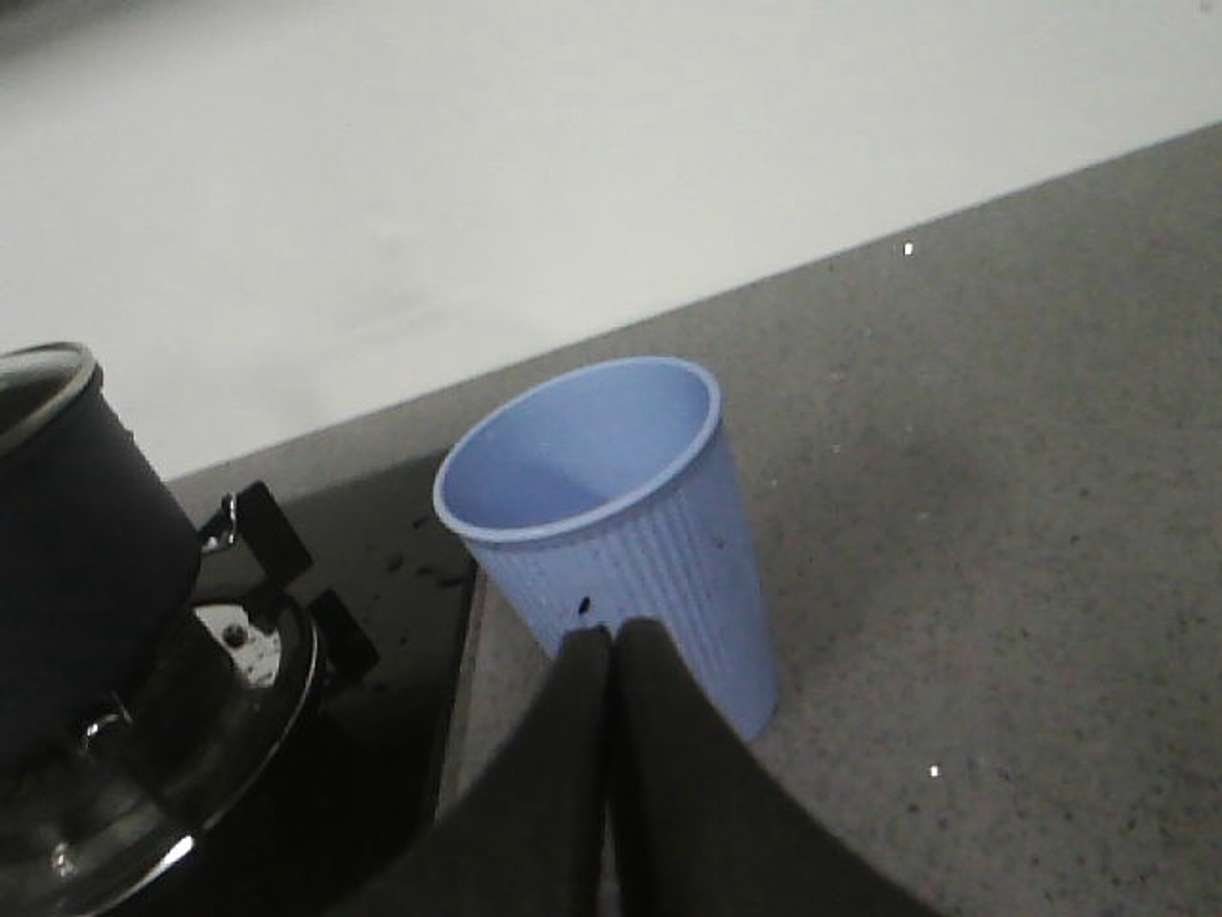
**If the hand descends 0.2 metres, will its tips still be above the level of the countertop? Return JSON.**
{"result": false}

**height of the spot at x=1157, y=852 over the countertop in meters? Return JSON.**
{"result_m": 0.000}

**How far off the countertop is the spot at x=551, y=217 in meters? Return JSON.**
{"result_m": 0.075}

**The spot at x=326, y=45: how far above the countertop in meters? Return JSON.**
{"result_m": 0.204}

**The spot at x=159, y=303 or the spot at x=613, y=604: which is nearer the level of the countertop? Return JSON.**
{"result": "spot at x=613, y=604"}

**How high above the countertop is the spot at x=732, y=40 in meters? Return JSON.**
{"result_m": 0.130}

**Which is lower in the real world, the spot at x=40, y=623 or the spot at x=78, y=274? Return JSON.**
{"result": "spot at x=40, y=623"}

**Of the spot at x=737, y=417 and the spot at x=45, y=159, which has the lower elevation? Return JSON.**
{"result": "spot at x=737, y=417"}

